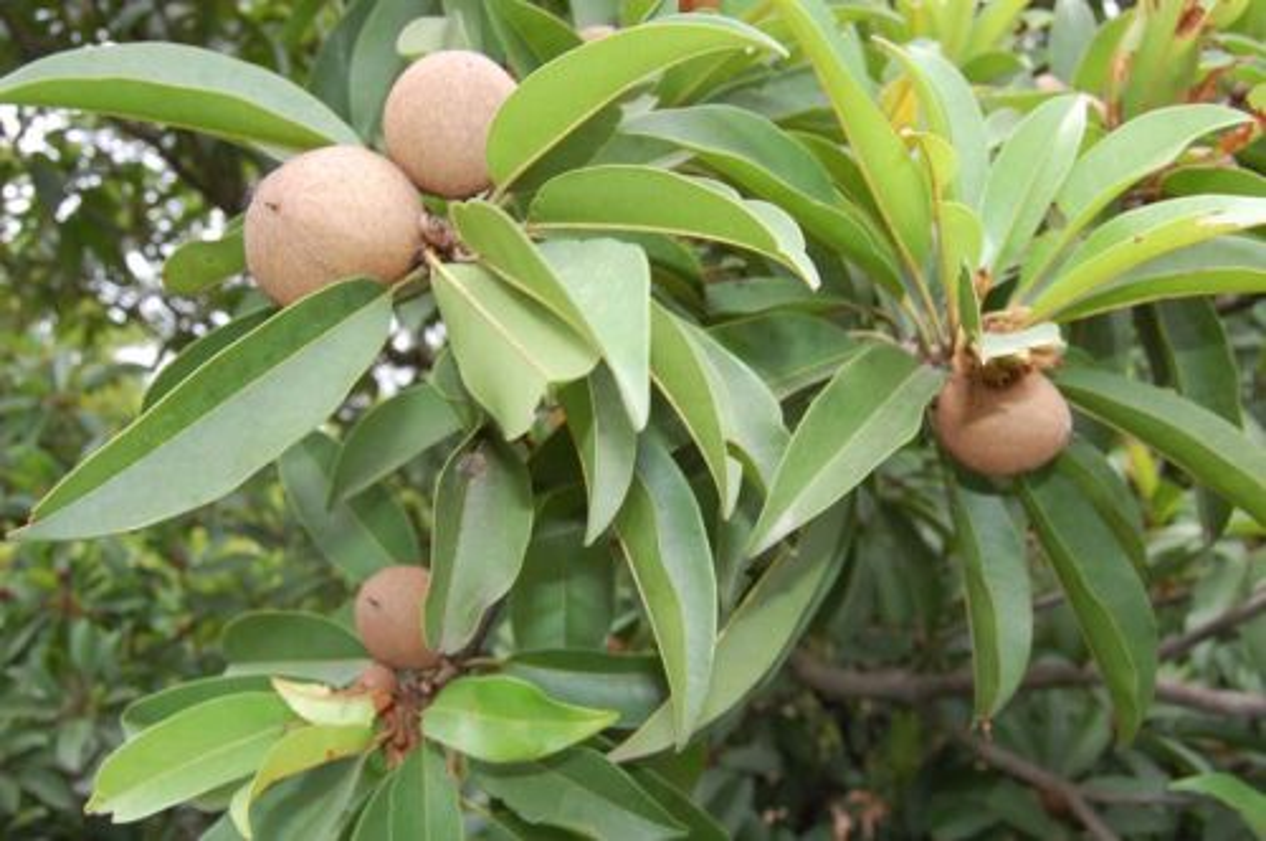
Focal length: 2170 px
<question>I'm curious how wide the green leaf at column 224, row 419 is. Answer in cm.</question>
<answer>3.2 cm.</answer>
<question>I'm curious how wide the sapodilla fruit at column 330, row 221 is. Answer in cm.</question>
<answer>5.2 cm.</answer>
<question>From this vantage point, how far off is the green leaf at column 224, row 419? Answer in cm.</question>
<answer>62.0 cm.</answer>
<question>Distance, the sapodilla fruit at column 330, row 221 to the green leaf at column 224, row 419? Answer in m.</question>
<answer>0.065 m.</answer>
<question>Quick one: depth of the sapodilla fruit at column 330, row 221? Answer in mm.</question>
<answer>627 mm.</answer>
